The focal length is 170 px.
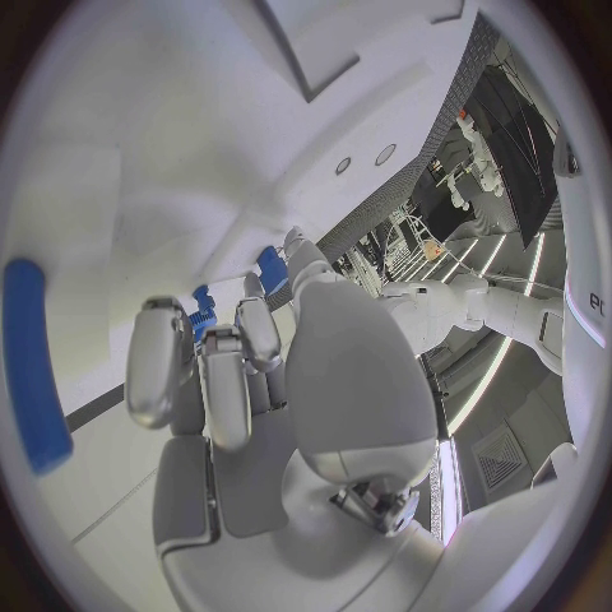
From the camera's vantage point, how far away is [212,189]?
0.061 meters

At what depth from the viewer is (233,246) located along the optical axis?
0.109 metres

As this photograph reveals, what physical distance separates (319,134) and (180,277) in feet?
0.339

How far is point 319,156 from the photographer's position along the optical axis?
8.1cm

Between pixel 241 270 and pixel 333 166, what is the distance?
0.102 metres

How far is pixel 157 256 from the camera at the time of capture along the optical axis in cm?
6.5

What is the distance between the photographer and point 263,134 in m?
0.054

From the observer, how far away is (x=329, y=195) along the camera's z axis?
13.0 cm

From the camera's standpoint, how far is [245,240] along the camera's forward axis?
0.113 meters

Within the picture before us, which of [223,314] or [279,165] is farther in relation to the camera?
[223,314]

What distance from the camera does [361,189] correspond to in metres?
0.158

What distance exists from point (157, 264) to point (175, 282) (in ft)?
0.084

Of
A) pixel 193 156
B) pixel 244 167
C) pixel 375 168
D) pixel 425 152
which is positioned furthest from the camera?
pixel 425 152

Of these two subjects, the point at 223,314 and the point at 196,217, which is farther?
the point at 223,314

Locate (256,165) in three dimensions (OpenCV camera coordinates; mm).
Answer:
(-20, -50, 66)

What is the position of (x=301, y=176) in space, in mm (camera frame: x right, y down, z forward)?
(0, -60, 89)

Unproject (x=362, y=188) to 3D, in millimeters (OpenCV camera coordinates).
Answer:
(64, -98, 157)

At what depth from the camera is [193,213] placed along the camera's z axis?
0.209 feet

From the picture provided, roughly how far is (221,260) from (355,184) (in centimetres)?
12.6

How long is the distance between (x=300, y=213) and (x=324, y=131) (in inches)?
2.38

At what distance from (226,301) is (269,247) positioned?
0.087 m

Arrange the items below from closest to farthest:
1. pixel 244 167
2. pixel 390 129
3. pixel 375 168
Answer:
pixel 244 167 → pixel 390 129 → pixel 375 168

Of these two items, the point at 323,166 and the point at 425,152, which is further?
the point at 425,152
